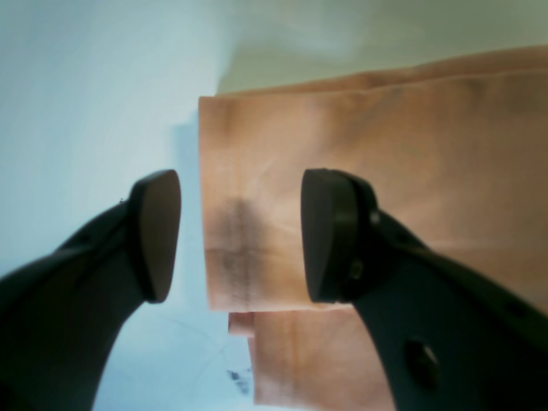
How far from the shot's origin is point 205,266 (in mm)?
165

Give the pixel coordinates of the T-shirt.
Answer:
[420,142]

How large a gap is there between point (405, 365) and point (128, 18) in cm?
23.1

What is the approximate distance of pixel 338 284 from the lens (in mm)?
89

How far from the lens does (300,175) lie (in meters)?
0.164

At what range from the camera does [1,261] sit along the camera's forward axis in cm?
19.3

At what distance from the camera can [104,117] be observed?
0.188 meters

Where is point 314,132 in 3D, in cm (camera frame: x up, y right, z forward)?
(3.8, 2.0, 16.4)

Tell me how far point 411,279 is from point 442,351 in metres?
0.015

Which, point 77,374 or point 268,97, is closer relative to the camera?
point 77,374

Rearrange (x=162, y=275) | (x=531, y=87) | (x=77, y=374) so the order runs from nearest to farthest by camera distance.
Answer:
(x=77, y=374) < (x=162, y=275) < (x=531, y=87)

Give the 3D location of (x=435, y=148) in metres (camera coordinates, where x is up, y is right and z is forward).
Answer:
(0.028, 0.079, 0.159)

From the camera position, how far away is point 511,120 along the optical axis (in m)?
0.155

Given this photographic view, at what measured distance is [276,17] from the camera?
0.175 m

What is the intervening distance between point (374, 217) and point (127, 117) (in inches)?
6.56

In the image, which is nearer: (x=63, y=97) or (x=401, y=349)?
(x=401, y=349)

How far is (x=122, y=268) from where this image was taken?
0.262 feet
